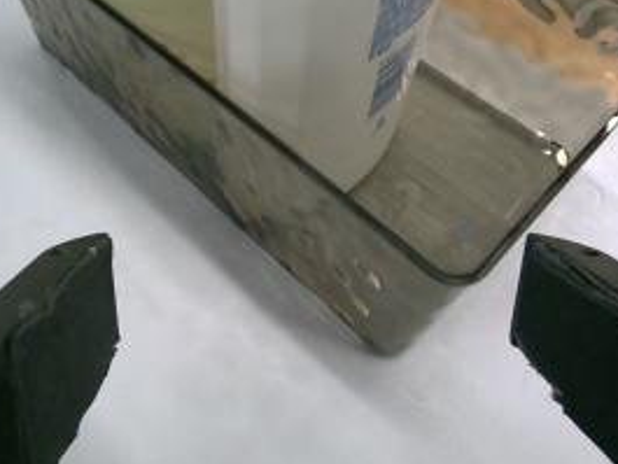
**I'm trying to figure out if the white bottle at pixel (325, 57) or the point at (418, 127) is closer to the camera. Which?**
The white bottle at pixel (325, 57)

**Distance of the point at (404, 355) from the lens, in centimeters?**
20.5 centimeters

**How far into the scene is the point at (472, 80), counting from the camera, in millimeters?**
278 millimeters

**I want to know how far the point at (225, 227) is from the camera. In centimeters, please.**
22.6 centimeters

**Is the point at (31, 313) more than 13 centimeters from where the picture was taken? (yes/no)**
No

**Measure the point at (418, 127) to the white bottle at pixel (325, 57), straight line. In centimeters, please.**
12.7 centimeters

